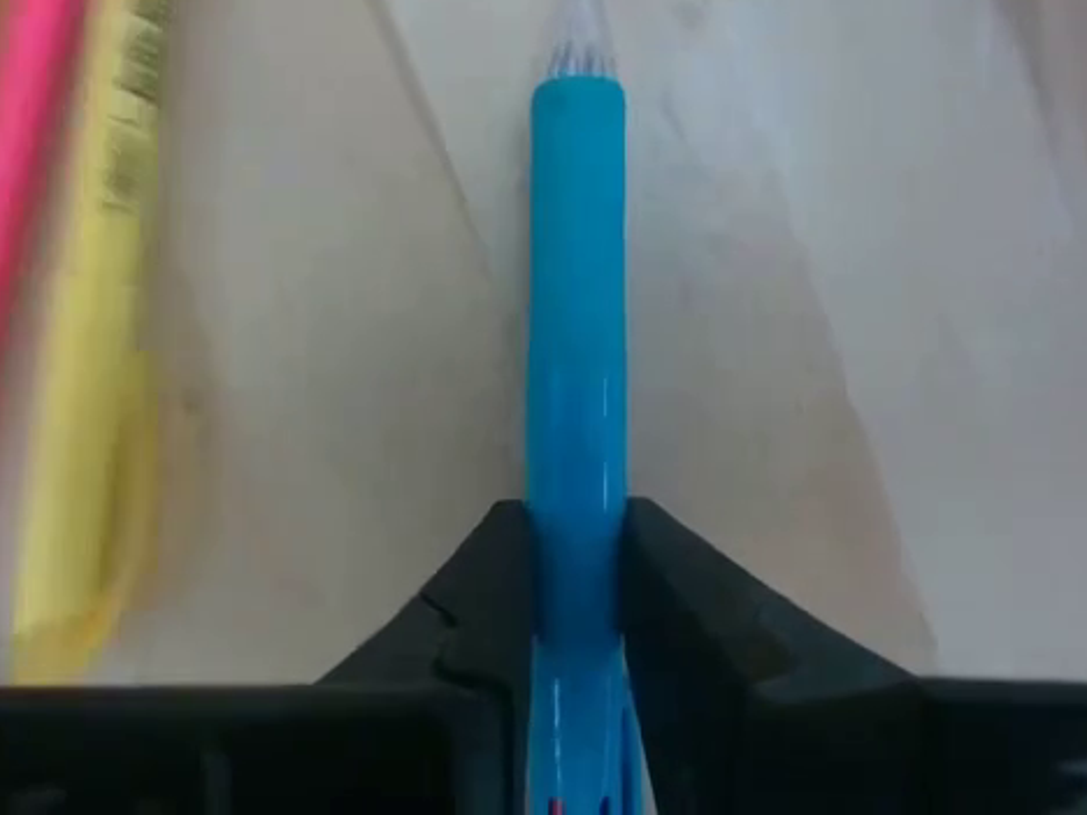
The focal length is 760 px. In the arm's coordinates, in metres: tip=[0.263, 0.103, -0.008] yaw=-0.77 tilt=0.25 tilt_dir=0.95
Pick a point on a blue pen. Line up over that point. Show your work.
Blue pen: pixel (574, 330)
Going straight down, the gripper lands at: (566, 531)
Gap right in the image ≈ 0.000 m
Gap up in the image ≈ 0.029 m
Image right, in the arm's axes = (cos(yaw), sin(yaw)) = (cos(-0.77), sin(-0.77)) = (0.718, -0.696)
Image up, in the arm's axes = (-sin(yaw), cos(yaw)) = (0.696, 0.718)
Move = gap right × image right + gap up × image up = 0.000 × (0.718, -0.696) + 0.029 × (0.696, 0.718) = (0.020, 0.021) m
Goal = tip + move = (0.263, 0.103) + (0.020, 0.021) = (0.283, 0.124) m
Distance to move = √(0.020² + 0.021²) = 0.029 m
Lined up to begin with (within 0.02 m)? 0.029 ≥ 0.02, so no
